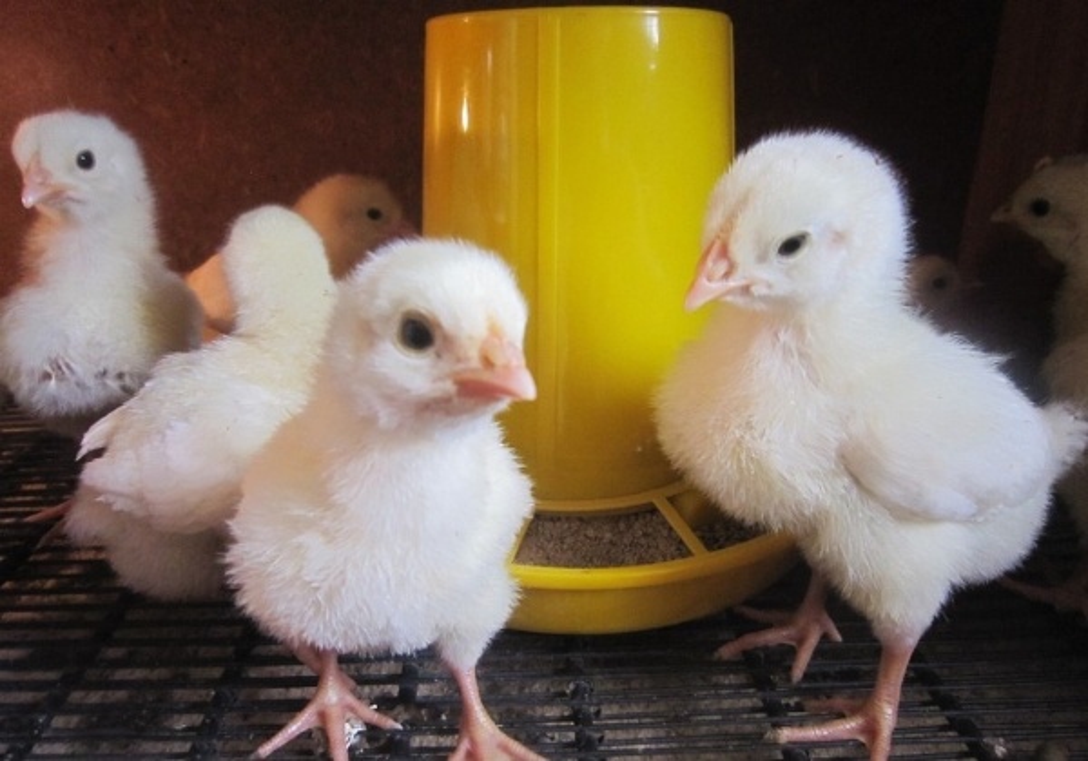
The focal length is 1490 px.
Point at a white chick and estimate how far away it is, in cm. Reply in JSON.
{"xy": [205, 417], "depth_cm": 44.6}
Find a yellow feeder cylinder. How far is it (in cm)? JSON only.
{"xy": [582, 211], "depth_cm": 46.2}
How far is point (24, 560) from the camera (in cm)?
51.2
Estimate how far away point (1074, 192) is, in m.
0.51
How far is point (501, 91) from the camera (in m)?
0.46
